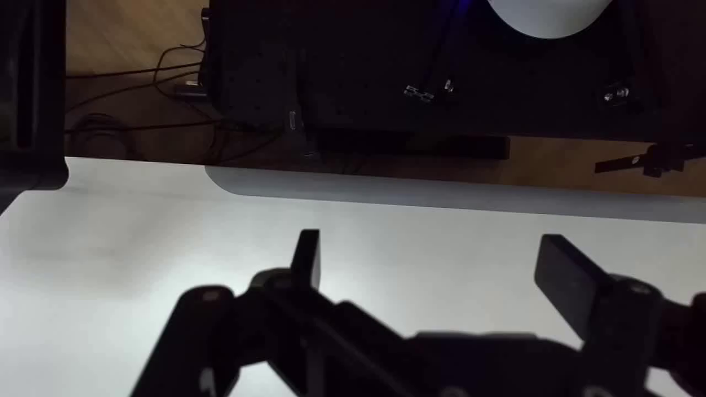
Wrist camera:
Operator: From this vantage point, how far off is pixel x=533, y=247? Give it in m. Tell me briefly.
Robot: Close to 0.528 m.
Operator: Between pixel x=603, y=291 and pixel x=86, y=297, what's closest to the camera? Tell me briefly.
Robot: Going with pixel x=603, y=291.
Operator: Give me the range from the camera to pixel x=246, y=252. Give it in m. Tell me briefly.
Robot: It's roughly 0.521 m from the lens.
